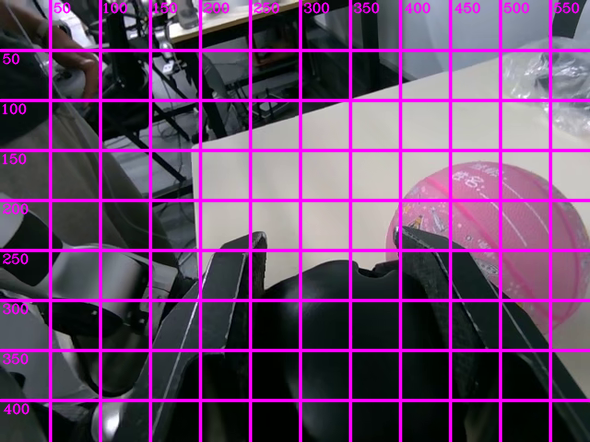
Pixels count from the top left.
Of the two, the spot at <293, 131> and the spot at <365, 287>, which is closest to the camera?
the spot at <365, 287>
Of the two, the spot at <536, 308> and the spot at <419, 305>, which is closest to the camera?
the spot at <419, 305>
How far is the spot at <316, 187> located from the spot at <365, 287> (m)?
0.534 meters
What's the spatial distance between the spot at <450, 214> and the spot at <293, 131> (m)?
0.511 meters
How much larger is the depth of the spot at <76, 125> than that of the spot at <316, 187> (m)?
0.114 meters
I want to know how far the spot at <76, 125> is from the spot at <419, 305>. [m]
0.828 meters
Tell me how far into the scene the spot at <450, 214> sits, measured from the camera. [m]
0.295 meters
